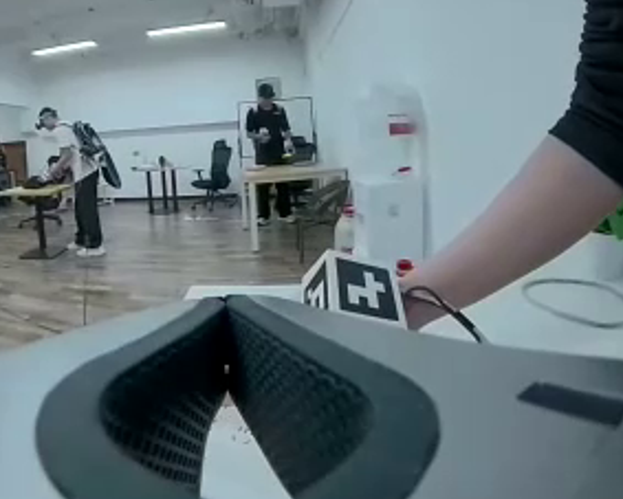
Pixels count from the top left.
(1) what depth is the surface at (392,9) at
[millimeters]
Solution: Its depth is about 1598 millimeters.
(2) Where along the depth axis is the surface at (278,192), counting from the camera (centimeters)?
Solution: I'd estimate 430.9 centimeters.
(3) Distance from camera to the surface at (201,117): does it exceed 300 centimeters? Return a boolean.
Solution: true
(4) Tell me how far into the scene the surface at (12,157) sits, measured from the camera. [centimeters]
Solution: 386.9 centimeters, roughly.
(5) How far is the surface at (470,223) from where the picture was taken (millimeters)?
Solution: I'd say 1421 millimeters.
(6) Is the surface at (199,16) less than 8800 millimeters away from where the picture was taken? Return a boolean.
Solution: true
